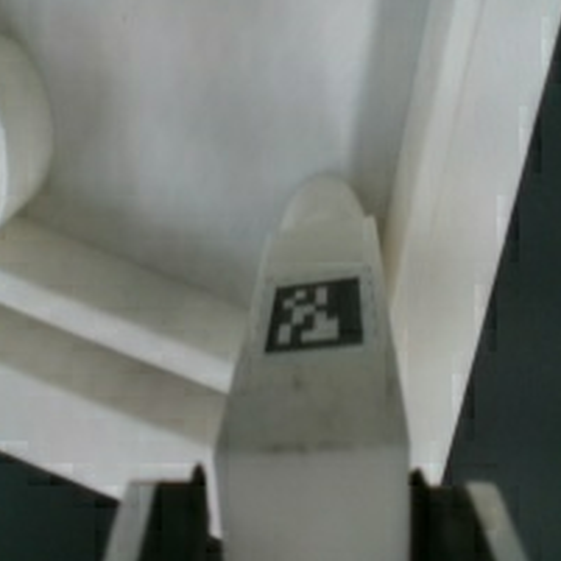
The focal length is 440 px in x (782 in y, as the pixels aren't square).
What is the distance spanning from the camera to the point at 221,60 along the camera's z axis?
14.9cm

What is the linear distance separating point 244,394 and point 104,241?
10.9 cm

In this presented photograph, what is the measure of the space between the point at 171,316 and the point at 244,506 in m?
0.091

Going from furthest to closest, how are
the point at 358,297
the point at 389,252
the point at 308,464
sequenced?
the point at 389,252 → the point at 358,297 → the point at 308,464

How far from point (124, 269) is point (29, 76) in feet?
0.156

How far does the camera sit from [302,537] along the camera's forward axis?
0.219 ft

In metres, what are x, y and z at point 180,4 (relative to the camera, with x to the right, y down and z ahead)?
(-0.033, -0.051, 0.146)

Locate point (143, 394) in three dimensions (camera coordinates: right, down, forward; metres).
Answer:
(-0.048, 0.023, 0.156)

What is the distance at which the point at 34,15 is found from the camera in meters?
0.149

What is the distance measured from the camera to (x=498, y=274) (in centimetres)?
16.1

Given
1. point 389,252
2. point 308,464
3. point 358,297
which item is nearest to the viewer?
point 308,464

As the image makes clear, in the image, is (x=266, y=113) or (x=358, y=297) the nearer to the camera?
(x=358, y=297)

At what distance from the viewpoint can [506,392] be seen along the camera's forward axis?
171 mm

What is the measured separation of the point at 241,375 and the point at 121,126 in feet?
0.327

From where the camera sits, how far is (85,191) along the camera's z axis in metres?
0.161

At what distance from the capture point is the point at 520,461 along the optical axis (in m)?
0.177

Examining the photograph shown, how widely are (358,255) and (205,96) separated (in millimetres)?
68

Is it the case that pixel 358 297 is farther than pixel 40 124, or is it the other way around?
pixel 40 124

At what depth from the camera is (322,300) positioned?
0.330 ft

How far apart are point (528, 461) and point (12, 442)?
0.194m

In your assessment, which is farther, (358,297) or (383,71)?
(383,71)

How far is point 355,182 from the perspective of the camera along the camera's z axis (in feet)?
0.508

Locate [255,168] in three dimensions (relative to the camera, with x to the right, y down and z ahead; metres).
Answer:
(-0.009, -0.022, 0.156)
